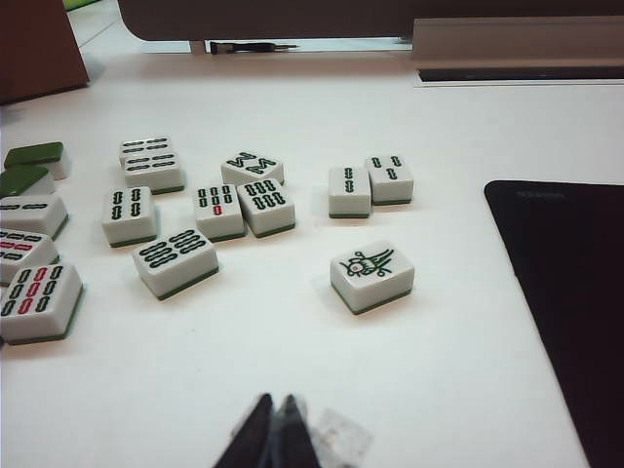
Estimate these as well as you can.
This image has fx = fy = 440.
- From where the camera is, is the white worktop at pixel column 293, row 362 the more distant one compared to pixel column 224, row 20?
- no
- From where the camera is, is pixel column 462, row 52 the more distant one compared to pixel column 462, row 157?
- yes
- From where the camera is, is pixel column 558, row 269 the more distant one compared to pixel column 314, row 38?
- no
